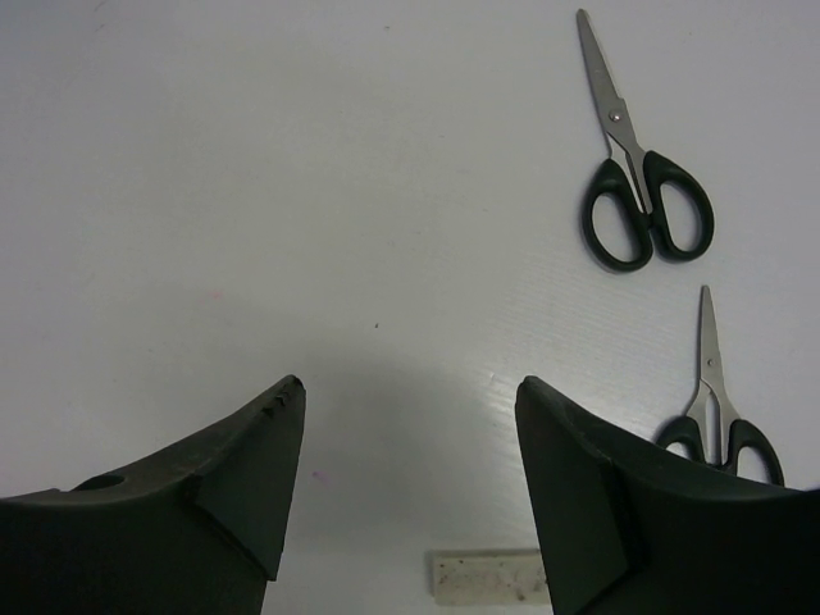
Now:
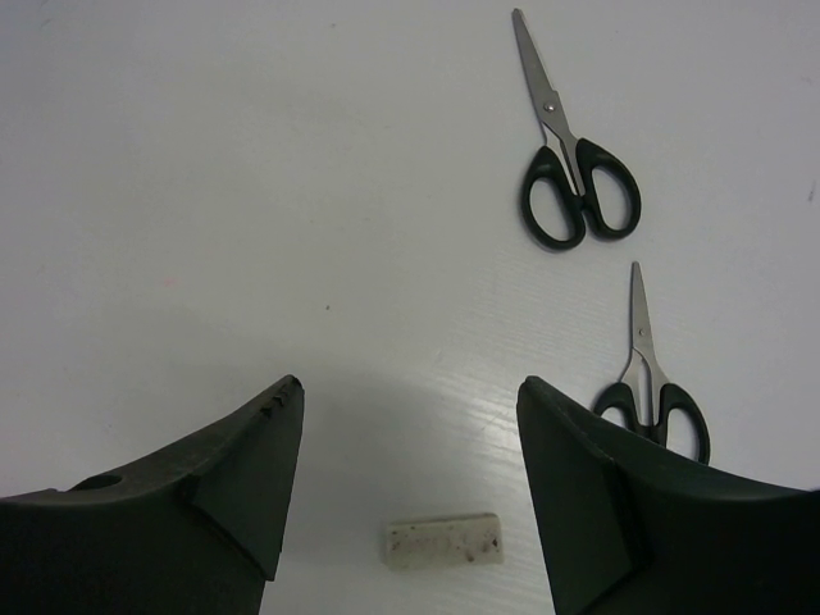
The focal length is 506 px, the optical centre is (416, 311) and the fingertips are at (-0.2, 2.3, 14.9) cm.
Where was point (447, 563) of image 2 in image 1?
[497, 600]
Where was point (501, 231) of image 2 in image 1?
[560, 248]
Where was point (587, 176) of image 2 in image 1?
[655, 191]
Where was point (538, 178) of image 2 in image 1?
[602, 193]
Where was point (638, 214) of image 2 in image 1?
[710, 234]
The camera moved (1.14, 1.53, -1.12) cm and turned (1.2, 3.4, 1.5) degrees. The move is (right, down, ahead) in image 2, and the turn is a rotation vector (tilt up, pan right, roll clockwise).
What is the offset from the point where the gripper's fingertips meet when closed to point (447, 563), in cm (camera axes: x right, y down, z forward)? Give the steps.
Same point in image 1: (497, 600)
Lens distortion: small
Corrected for the turn = (497, 600) rotated by (-1.2, -3.4, -1.5) degrees = (475, 610)
Disparity in y = 610 - 563 = 47 px
Pixels from centre = 610 - 311 = 299 px
Depth = (focal length * move down - pixels from centre * move ahead) / disparity = (506 * 1.53 - 299 * (-1.12)) / 47 = (774.18 - (-334.88)) / 47 = 1109.06 / 47 = 23.6 cm
Right of the camera ~ 1.5 cm
Down from the camera ~ 11.9 cm
Offset = (right, down, depth) - fingertips = (1.5, 11.9, 23.6) - (-0.2, 2.3, 14.9) = (1.7, 9.6, 8.7) cm
Would the fingertips close on that exact spot? no
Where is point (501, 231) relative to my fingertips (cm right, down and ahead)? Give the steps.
Same point in image 1: (560, 248)
Lens distortion: small
Corrected for the turn = (560, 248) rotated by (-1.2, -3.4, -1.5) degrees = (526, 256)
Disparity in x = 526 - 501 = 25 px
Pixels from centre = 526 - 416 = 110 px
Depth = (focal length * move right - pixels from centre * move ahead) / disparity = (506 * 1.14 - 110 * (-1.12)) / 25 = (576.84 - (-123.2)) / 25 = 700.04 / 25 = 28.0 cm
Right of the camera = (x - centre x) * depth / focal length = (501 - 416) * 28.0 / 506 = 4.7 cm
Down from the camera = (y - centre y) * depth / focal length = (231 - 311) * 28.0 / 506 = -4.4 cm
Offset = (right, down, depth) - fingertips = (4.7, -4.4, 28.0) - (-0.2, 2.3, 14.9) = (4.9, -6.7, 13.1) cm
Would the fingertips close on that exact spot? no
